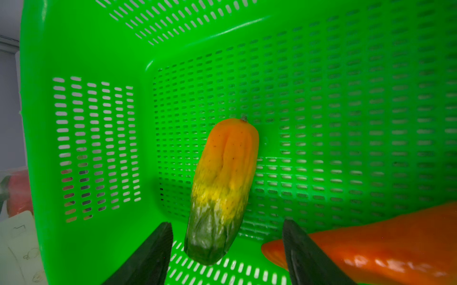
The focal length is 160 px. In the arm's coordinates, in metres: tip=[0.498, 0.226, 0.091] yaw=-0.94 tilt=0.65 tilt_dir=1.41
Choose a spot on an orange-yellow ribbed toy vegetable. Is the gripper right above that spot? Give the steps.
Orange-yellow ribbed toy vegetable: at (226, 167)
Where the gripper would land: (242, 207)
Error right in the picture ≈ -0.010 m
Error up in the picture ≈ 0.028 m
Picture right, in the arm's axes = (cos(yaw), sin(yaw)) = (cos(-0.94), sin(-0.94)) = (0.590, -0.808)
Picture up, in the arm's axes = (-sin(yaw), cos(yaw)) = (0.808, 0.590)
Move = error right * picture right + error up * picture up = -0.010 * (0.590, -0.808) + 0.028 * (0.808, 0.590) = (0.017, 0.025) m
New position = tip + move = (0.498, 0.226) + (0.017, 0.025) = (0.515, 0.251) m
Distance to move = sqrt(0.017^2 + 0.025^2) = 0.030 m
Lined up (within 0.02 m)? 0.030 >= 0.02, so no
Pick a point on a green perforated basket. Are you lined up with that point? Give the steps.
Green perforated basket: at (338, 74)
Where the gripper would land: (242, 207)
Error right in the picture ≈ 0.064 m
Error up in the picture ≈ 0.093 m
Picture right, in the arm's axes = (cos(yaw), sin(yaw)) = (cos(-0.94), sin(-0.94)) = (0.590, -0.808)
Picture up, in the arm's axes = (-sin(yaw), cos(yaw)) = (0.808, 0.590)
Move = error right * picture right + error up * picture up = 0.064 * (0.590, -0.808) + 0.093 * (0.808, 0.590) = (0.113, 0.003) m
New position = tip + move = (0.498, 0.226) + (0.113, 0.003) = (0.611, 0.229) m
Distance to move = sqrt(0.113^2 + 0.003^2) = 0.113 m
Lined up (within 0.02 m)? 0.113 >= 0.02, so no
